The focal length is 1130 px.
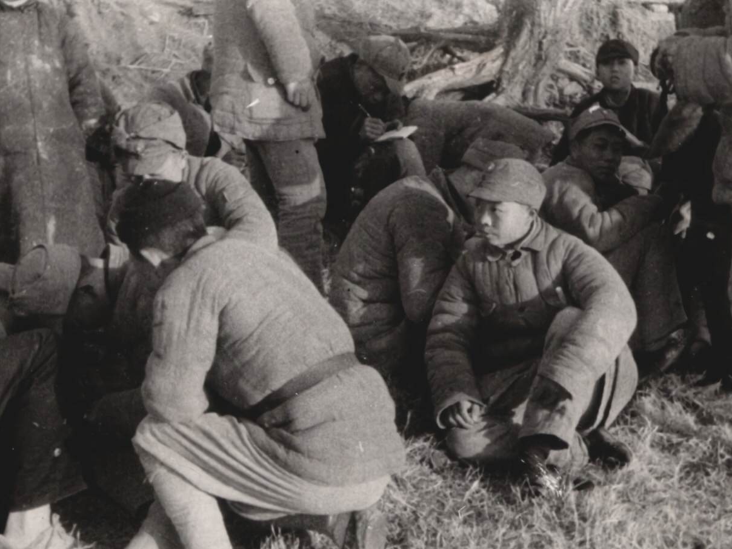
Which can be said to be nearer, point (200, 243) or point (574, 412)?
point (200, 243)

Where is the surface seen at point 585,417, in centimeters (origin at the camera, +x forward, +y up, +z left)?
(517, -66, -100)

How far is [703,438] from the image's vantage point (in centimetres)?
534

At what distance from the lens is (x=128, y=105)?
30.2 ft

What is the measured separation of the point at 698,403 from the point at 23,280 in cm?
330

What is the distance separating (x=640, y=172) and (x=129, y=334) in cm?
308

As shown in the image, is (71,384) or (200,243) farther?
(71,384)

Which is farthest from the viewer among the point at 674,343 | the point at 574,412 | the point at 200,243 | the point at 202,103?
the point at 202,103

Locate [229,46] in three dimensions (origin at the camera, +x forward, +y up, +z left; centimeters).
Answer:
(695, 139, 83)

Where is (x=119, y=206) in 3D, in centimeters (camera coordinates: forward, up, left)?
(444, 26, 96)

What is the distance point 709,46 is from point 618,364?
1.46m

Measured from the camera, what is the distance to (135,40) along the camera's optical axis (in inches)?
426

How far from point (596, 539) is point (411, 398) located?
1.49 metres

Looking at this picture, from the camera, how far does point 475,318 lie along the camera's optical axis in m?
5.44

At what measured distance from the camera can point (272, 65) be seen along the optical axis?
6808 millimetres

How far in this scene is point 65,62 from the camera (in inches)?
264

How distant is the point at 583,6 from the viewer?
1014 cm

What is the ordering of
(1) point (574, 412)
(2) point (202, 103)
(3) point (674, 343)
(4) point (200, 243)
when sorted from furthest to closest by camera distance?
(2) point (202, 103) → (3) point (674, 343) → (1) point (574, 412) → (4) point (200, 243)

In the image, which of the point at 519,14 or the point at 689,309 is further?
the point at 519,14

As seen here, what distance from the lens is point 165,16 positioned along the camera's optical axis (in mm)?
11164

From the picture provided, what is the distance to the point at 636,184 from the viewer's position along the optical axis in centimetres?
630

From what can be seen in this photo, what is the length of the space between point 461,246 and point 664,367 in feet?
4.00

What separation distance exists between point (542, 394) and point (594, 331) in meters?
0.37
